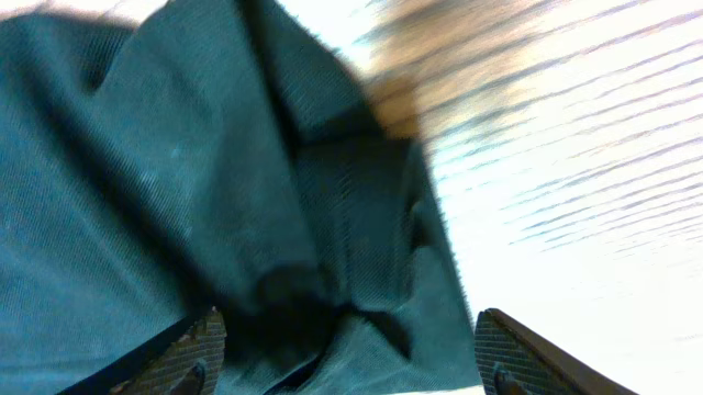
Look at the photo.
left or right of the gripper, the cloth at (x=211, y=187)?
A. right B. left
B
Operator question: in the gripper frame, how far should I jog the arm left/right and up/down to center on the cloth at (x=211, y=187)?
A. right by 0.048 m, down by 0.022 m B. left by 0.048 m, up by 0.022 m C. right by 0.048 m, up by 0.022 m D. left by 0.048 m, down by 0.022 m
B
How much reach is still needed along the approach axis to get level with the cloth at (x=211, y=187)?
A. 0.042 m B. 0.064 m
A
